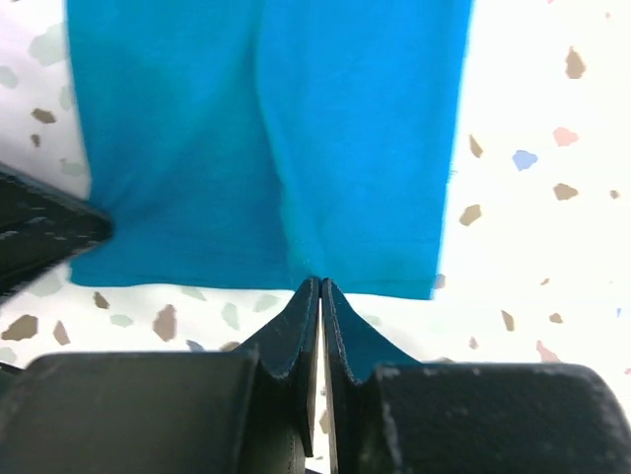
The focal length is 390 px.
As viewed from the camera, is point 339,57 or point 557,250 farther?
point 557,250

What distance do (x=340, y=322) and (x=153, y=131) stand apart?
0.489 ft

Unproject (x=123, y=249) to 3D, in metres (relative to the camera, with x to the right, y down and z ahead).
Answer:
(-0.104, 0.003, 0.200)

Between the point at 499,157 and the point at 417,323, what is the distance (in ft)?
0.34

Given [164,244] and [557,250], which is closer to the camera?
[164,244]

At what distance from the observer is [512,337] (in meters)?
0.23

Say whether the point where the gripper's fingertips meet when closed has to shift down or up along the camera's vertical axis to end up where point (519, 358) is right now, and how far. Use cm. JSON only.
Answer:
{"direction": "down", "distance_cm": 5.4}

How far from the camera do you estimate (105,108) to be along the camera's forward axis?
7.45 inches

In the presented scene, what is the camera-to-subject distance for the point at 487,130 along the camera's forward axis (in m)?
0.21

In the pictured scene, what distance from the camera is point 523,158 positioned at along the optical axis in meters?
0.22

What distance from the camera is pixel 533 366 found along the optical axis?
0.03m

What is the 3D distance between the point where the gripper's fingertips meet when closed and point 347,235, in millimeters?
68

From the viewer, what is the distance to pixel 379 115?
0.20 m

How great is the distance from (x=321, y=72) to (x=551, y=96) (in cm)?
12.8

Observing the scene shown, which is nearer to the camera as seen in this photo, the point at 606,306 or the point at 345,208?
the point at 345,208

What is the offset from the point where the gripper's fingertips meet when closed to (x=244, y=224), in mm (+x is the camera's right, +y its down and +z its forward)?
(-40, -28, 55)

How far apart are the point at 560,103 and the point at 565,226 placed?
0.229ft

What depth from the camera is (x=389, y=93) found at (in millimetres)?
201

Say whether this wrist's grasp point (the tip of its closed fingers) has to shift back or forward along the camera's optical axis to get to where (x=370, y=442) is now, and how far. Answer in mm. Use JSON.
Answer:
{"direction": "back", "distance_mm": 115}

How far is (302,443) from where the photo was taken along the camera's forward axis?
61 mm

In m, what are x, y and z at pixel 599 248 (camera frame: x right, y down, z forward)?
(0.166, 0.003, 0.230)

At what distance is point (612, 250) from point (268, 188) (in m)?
0.21

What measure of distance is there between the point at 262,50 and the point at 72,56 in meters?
0.09

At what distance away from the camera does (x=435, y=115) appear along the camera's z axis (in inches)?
8.09

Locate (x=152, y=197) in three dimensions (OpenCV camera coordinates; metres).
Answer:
(-0.087, -0.023, 0.197)
